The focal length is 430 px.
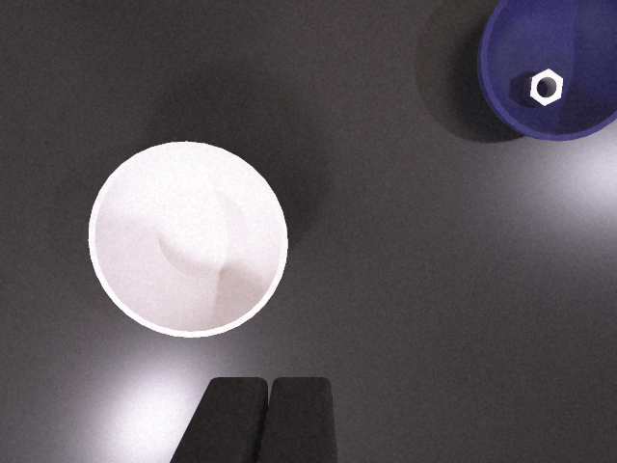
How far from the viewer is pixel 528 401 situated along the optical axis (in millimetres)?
263

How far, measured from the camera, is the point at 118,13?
0.748ft

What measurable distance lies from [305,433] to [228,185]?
17.4cm

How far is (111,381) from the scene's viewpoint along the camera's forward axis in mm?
256

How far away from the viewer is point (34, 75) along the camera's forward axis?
0.231 metres

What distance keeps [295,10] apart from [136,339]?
20.3 cm

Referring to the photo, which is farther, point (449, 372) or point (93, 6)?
point (449, 372)

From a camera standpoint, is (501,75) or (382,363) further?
(382,363)

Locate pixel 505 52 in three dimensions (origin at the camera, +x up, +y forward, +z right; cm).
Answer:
(9.5, 23.0, 10.4)

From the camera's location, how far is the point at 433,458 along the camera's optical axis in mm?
267

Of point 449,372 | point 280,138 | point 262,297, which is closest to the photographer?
point 262,297

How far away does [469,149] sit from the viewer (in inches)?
9.49

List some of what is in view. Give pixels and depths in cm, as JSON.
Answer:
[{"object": "nut", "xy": [550, 83], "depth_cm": 22.8}, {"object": "bowl", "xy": [188, 239], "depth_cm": 24.1}]

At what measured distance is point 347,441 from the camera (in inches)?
10.41

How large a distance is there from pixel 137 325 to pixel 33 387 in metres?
0.073

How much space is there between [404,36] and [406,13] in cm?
1.2

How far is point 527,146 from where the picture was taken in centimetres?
24.1

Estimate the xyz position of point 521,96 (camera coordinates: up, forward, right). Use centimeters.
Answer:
(7.2, 23.3, 11.4)
